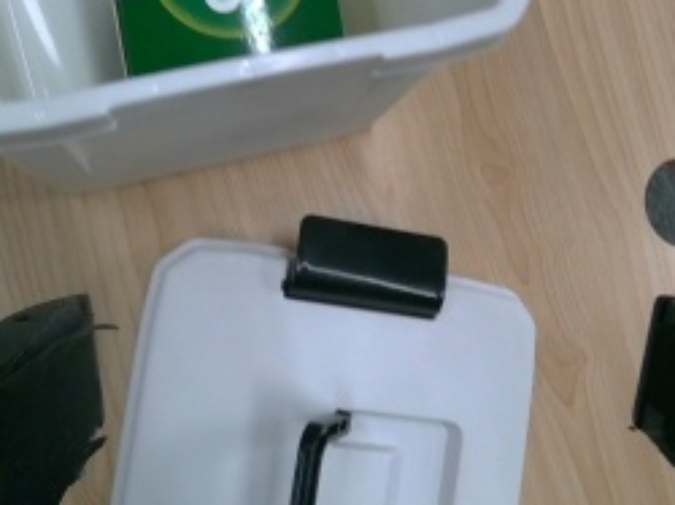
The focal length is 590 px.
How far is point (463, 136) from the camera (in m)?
0.297
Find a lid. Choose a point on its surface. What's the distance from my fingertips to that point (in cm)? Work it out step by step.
Where the fingertips would meet: at (366, 330), depth ≈ 11.2 cm
Lid: at (222, 368), depth ≈ 24.3 cm
Ahead = object depth - fingertip depth = 24.3 - 11.2 = 13.1 cm
Right of the fingertips ≈ -4.9 cm
Down from the fingertips ≈ 2.5 cm
Distance = sqrt(ahead^2 + right^2 + down^2) = sqrt(13.1^2 + (-4.9)^2 + 2.5^2) = 14.2 cm
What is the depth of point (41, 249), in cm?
25.8
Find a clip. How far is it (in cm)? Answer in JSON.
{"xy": [365, 266], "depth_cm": 24.6}
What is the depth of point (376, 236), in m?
0.248
